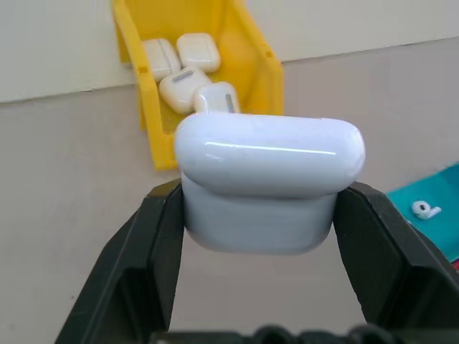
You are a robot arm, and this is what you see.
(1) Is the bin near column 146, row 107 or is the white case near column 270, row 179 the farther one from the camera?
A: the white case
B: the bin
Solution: B
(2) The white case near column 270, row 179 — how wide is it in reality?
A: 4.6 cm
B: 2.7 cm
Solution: A
